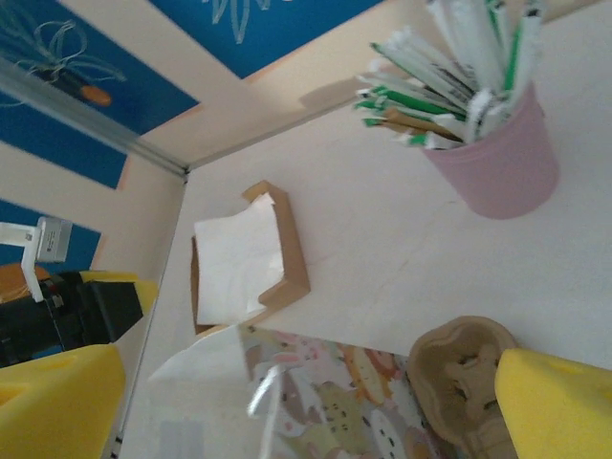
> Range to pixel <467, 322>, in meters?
approximately 0.361 meters
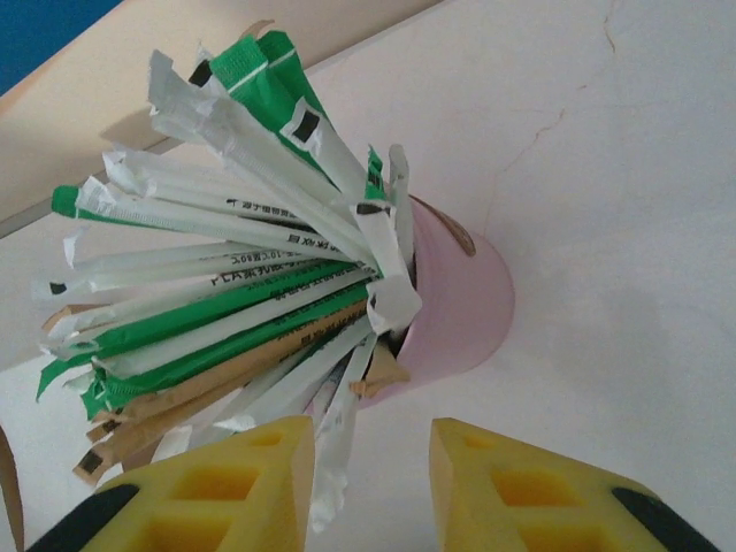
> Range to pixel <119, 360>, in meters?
approximately 0.157 meters
